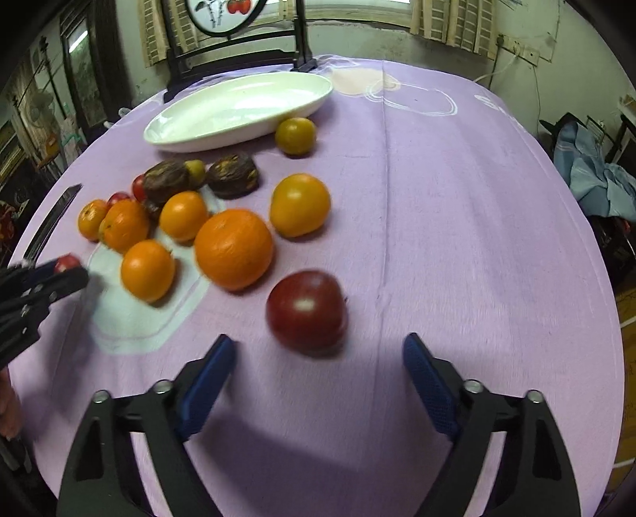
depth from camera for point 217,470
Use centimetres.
Depth: 8.4 centimetres.

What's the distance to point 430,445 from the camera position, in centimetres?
Depth: 8.8 centimetres.

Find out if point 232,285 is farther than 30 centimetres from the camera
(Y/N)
N

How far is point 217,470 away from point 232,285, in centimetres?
Around 10.0 centimetres.

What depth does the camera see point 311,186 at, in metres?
0.138 metres from the camera.

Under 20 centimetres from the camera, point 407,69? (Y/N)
N

